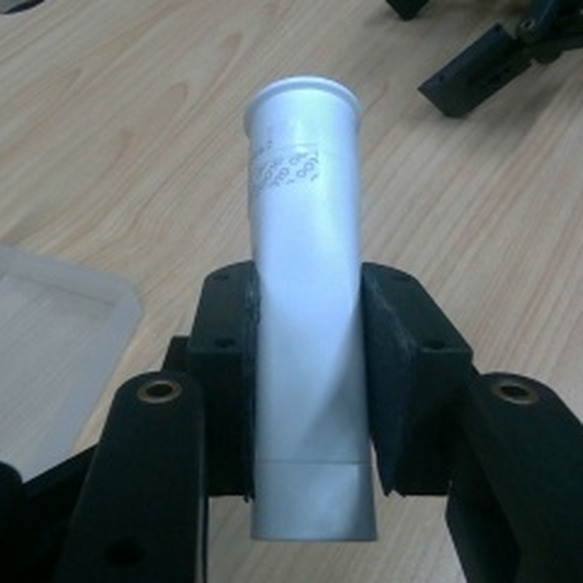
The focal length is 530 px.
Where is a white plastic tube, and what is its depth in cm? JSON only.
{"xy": [312, 467], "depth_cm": 8.6}
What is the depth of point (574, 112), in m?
0.233
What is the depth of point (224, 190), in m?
0.231
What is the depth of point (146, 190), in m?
0.236
